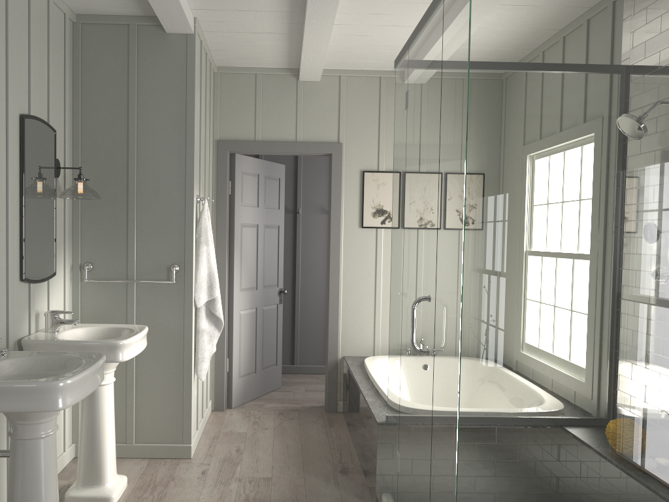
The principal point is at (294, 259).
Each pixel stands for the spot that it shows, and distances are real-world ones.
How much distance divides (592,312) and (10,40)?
275cm

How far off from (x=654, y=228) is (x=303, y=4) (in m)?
2.33

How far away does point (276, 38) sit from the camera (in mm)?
3937

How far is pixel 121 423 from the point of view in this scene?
12.1ft

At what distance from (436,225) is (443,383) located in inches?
22.5

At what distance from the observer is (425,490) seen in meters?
2.24

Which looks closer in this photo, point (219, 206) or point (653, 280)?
point (653, 280)

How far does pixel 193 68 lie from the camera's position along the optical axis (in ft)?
11.8

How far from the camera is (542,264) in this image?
6.01 feet

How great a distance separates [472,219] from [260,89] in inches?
125

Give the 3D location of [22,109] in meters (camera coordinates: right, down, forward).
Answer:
(-1.37, -0.76, 2.91)

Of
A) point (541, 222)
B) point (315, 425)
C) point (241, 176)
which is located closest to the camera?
point (541, 222)

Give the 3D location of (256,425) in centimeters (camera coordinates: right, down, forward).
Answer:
(-29, 125, 437)

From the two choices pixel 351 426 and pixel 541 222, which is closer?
pixel 541 222

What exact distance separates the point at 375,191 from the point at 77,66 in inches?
93.3

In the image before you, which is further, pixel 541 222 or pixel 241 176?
pixel 241 176

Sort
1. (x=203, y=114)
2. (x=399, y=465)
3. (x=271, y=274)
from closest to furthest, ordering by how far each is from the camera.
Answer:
1. (x=399, y=465)
2. (x=203, y=114)
3. (x=271, y=274)

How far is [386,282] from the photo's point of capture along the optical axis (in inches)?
186

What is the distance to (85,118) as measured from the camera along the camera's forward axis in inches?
142

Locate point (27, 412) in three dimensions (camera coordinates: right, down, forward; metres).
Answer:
(-0.96, 0.55, 2.07)

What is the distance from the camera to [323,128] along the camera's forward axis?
4.66 m

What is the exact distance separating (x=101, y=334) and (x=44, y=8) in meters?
1.83

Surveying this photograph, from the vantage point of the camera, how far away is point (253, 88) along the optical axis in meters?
4.64
